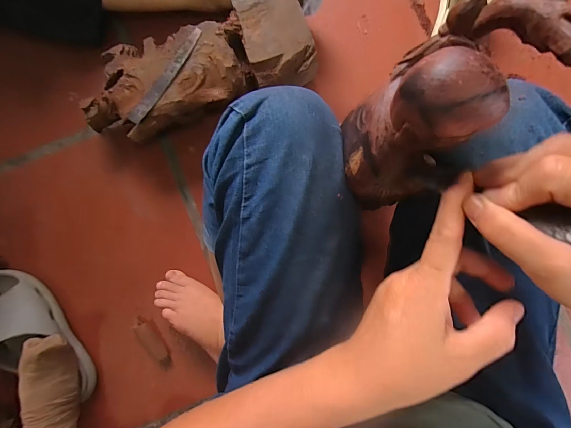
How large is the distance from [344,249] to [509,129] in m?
0.160

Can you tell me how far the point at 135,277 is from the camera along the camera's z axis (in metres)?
0.575

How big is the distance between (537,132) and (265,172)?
0.683 ft

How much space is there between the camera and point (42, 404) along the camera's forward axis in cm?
47.1

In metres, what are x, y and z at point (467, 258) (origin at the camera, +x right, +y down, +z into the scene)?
(0.131, 0.032, 0.239)

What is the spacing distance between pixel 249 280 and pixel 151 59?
1.347 feet

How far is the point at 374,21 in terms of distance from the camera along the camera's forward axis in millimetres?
594

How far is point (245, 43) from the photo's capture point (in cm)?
50.1

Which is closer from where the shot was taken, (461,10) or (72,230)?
(461,10)

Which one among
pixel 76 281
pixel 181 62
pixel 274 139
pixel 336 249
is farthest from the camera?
pixel 76 281

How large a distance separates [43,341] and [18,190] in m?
0.282

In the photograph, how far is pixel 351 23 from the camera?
592 millimetres

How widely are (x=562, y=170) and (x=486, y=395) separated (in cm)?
23.0

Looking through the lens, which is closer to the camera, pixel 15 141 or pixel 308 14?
pixel 308 14

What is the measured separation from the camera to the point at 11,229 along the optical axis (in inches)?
22.43

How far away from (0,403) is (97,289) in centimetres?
22.2

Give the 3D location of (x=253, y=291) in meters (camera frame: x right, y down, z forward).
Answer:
(-0.027, 0.066, 0.285)

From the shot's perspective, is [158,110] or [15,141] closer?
[158,110]

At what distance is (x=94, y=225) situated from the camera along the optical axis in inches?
22.40

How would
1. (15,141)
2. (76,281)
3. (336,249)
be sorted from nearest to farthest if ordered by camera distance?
1. (336,249)
2. (76,281)
3. (15,141)

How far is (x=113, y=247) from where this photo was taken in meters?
0.569

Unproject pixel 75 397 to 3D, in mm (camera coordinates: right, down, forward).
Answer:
(-320, 279, 504)

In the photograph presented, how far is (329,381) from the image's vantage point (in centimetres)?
22.5
